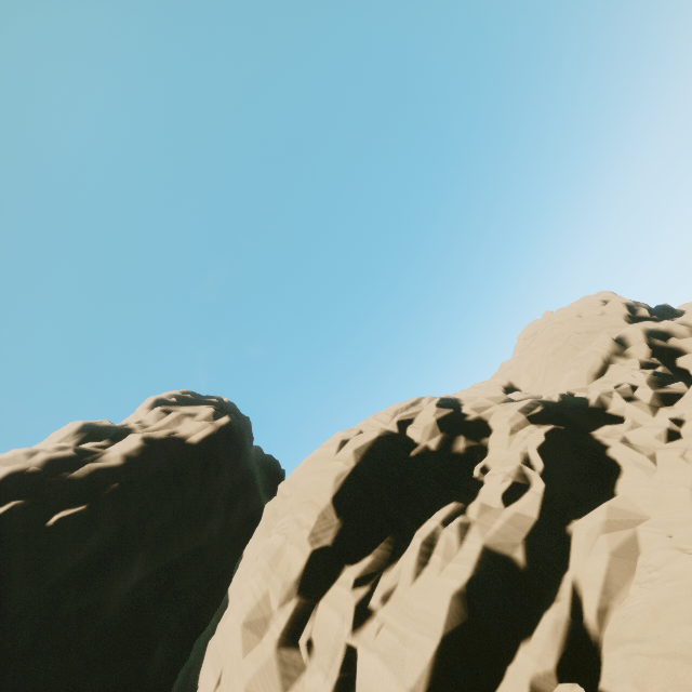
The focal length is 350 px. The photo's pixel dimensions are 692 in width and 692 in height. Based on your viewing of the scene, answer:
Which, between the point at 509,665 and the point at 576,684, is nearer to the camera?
the point at 576,684

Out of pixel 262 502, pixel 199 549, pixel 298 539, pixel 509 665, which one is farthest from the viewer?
pixel 262 502

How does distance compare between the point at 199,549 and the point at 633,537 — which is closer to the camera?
the point at 633,537

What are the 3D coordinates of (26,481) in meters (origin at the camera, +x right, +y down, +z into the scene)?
(-20.92, 8.89, 22.66)

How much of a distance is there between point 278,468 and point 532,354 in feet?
127

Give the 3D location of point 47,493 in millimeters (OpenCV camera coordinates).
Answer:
(-19063, 9411, 22062)

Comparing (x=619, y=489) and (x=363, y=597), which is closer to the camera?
(x=363, y=597)

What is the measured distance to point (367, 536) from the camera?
1207cm

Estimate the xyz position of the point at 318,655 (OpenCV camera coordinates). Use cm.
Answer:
(-79, 887, 991)

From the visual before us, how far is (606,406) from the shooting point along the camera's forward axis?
17422mm

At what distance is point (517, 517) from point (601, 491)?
421 centimetres

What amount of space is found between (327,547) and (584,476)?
10583 millimetres

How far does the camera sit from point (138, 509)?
74.9ft

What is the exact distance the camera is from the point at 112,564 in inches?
786

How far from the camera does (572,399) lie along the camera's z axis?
1812cm

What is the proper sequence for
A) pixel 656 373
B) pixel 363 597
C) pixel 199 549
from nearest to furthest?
pixel 363 597
pixel 656 373
pixel 199 549

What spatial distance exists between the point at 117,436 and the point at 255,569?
25.5 metres

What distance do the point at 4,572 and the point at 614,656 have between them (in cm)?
2586

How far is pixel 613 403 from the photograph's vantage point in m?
17.3

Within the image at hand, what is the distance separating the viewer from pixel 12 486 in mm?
22234

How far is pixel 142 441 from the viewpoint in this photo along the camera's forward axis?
27.5 m

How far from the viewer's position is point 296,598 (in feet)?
35.9

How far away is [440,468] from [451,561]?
16.9 feet
